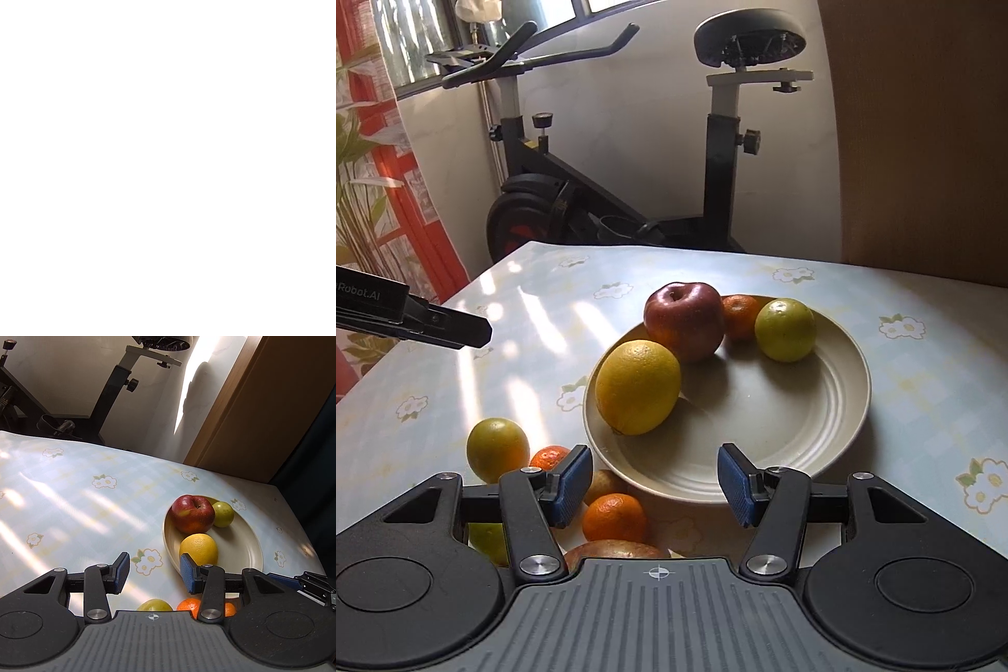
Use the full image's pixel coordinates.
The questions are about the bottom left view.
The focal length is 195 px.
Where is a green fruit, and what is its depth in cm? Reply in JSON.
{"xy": [223, 514], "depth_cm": 33.0}
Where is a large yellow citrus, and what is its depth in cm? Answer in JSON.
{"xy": [198, 548], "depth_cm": 23.3}
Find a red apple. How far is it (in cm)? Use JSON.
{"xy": [192, 513], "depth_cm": 27.9}
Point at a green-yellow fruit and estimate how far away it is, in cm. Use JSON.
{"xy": [155, 605], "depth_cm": 19.4}
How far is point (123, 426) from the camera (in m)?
0.976
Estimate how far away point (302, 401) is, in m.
0.354
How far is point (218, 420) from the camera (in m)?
0.416
